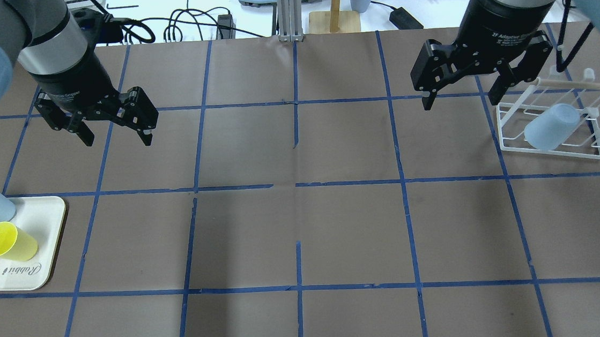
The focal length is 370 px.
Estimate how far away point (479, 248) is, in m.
0.800
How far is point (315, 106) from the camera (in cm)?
97.6
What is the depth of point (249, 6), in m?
1.231
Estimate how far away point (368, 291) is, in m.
0.772
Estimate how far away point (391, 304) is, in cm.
76.5
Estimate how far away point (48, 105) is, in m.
0.504
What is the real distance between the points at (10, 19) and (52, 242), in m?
0.673
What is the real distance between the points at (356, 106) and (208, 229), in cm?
48.1
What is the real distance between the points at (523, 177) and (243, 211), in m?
0.650
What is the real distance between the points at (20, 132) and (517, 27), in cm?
112.2
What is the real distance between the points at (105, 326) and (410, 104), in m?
0.872
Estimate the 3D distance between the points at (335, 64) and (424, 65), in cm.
62.0
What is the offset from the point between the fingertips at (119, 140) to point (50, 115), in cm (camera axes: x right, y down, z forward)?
-6.3, -2.4, -7.0
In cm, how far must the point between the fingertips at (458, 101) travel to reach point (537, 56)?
10.5
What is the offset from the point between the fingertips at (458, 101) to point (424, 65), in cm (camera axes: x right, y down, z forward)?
-7.5, -2.5, -7.6
